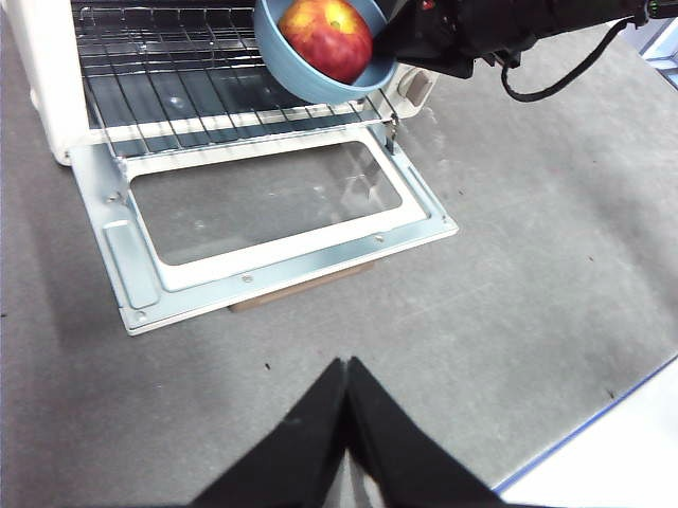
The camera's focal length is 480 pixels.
- How far are the gripper fingertips from the bowl at (319,75) (millimeters)?
- Roughly 301 mm.
